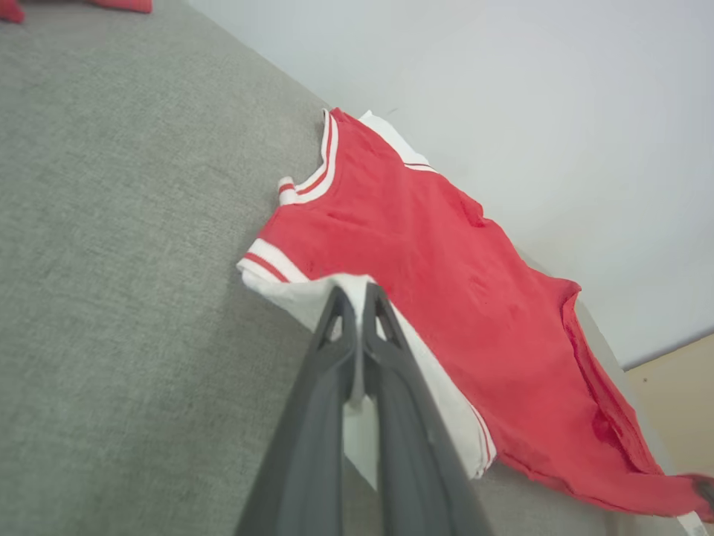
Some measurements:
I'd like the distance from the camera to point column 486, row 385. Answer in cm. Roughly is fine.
about 23 cm
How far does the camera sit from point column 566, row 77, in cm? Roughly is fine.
about 58 cm
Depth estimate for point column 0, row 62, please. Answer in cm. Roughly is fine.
about 15 cm
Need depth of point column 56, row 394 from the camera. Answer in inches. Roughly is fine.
about 4 in
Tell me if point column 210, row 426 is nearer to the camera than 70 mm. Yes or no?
no
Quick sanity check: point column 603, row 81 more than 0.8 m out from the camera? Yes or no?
no
